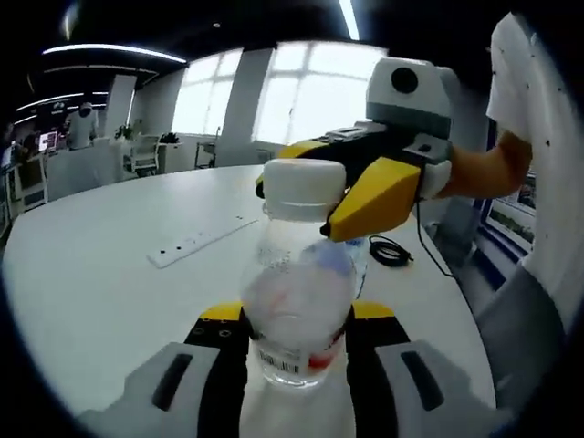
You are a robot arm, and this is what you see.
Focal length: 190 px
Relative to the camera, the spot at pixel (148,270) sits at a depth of 22.1cm.
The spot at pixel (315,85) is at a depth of 220.6cm.
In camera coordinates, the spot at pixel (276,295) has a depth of 7.5cm.
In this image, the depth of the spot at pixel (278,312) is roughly 7.5cm.
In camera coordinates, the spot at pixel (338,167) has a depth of 7.3cm.
